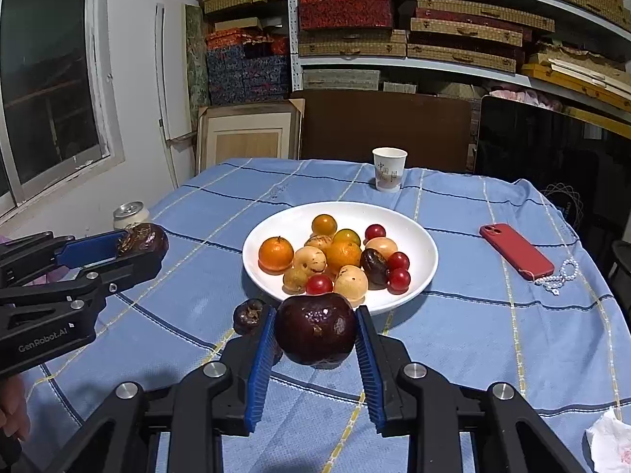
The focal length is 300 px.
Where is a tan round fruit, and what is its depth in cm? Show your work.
Location: (310, 259)
Endpoints: (296, 251), (324, 269)
Size in the image = √((324 − 296)² + (269 − 251)²) = 33 px
Physical size ≈ 4.1 cm
Distance from the camera = focal length × physical size ÷ size in the image = 300 × 4.1 ÷ 33 = 37.3 cm
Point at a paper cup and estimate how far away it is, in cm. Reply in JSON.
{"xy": [388, 158], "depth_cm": 57.1}
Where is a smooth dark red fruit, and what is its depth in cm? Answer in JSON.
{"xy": [399, 261], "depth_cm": 35.7}
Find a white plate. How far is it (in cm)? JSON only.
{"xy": [291, 224], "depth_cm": 46.9}
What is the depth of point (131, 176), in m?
1.308
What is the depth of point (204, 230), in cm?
50.2
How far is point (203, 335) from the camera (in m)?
0.307
